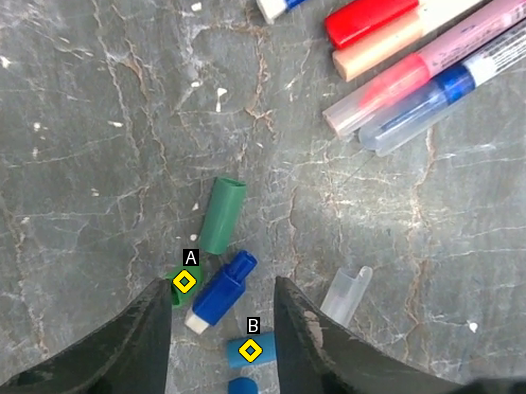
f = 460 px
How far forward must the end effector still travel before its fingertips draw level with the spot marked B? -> About 0.8 cm.
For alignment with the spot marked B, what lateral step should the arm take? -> Right by 1.2 cm.
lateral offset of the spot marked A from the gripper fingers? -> Left by 1.6 cm.
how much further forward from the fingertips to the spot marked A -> About 2.6 cm.
